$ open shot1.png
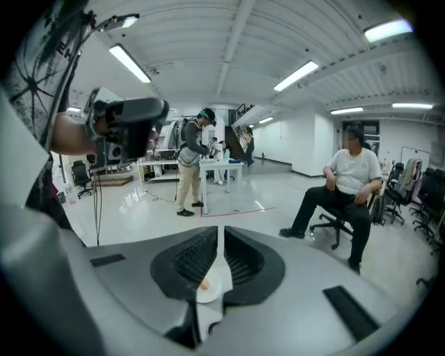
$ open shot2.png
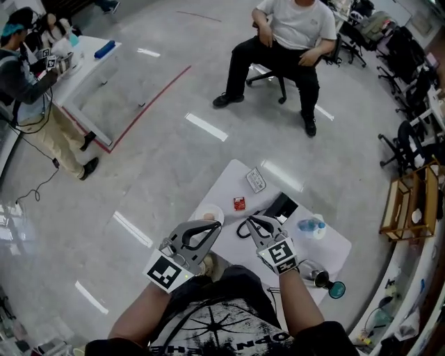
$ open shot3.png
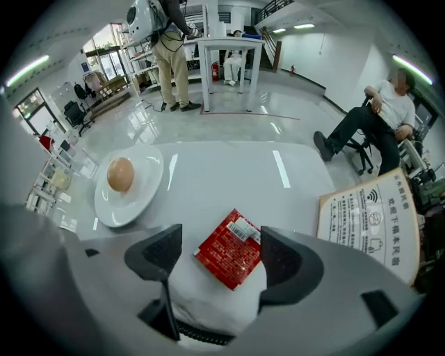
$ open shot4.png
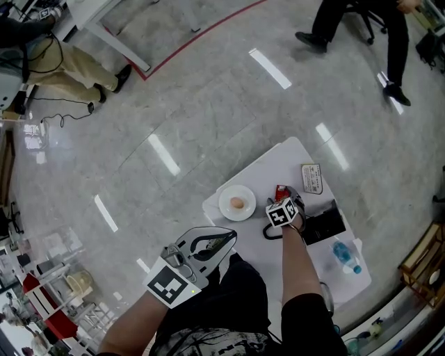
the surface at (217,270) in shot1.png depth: 2.4 feet
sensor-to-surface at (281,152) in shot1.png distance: 15.2 feet
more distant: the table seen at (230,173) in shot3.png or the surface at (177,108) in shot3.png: the surface at (177,108) in shot3.png
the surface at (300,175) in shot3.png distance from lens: 0.5 feet
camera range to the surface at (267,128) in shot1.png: 17.1 feet
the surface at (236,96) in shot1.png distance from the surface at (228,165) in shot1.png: 9.7 feet
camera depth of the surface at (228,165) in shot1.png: 4.6 feet
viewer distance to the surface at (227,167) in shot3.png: 0.5 feet
